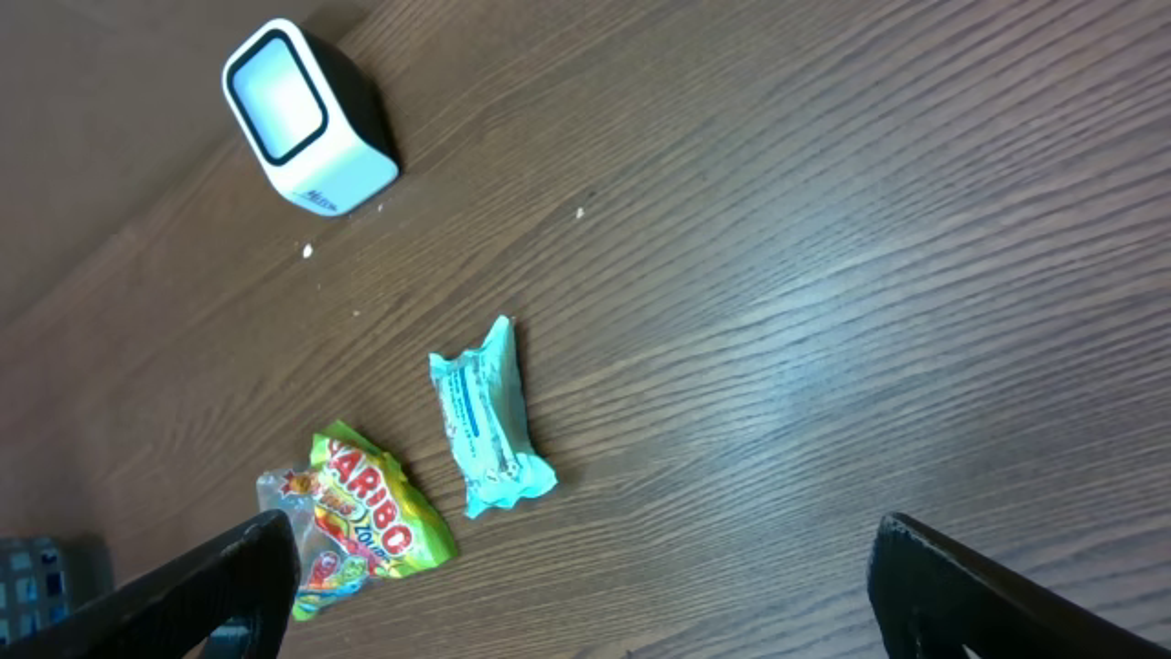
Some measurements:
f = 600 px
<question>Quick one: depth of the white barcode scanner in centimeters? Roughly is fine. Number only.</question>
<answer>44</answer>
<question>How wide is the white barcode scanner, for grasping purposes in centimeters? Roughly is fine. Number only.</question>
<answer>11</answer>
